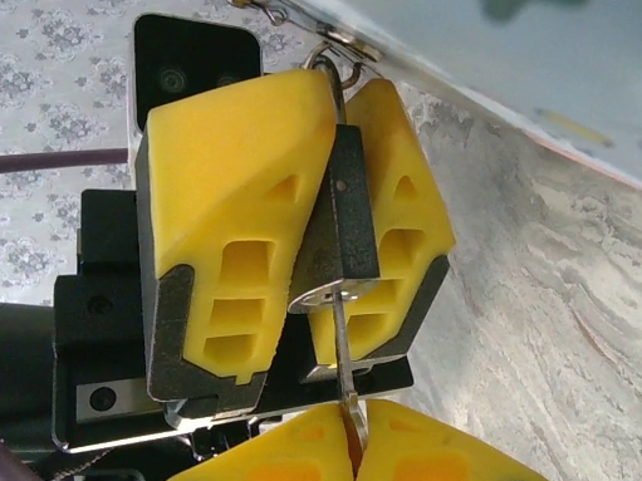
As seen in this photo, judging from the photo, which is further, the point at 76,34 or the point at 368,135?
the point at 76,34

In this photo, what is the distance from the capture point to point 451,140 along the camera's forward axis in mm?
278

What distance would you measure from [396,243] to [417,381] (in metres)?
0.28

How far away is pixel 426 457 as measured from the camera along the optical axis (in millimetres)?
70

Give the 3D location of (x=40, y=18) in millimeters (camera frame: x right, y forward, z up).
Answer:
(-354, 638, 282)

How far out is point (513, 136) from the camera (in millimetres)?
207

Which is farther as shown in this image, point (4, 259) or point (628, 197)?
point (4, 259)

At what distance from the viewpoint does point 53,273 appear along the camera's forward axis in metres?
0.67

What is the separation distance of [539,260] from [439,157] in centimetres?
12.3

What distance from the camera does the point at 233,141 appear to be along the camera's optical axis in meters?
0.08

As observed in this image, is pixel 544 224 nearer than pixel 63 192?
Yes

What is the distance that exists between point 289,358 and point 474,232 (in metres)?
0.15

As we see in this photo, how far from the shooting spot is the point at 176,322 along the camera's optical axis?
0.09m

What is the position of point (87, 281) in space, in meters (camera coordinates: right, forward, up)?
(-0.062, 0.133, -0.011)

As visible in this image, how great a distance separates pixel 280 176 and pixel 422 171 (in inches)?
1.09

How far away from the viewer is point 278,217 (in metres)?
0.08

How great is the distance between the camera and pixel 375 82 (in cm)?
9.2
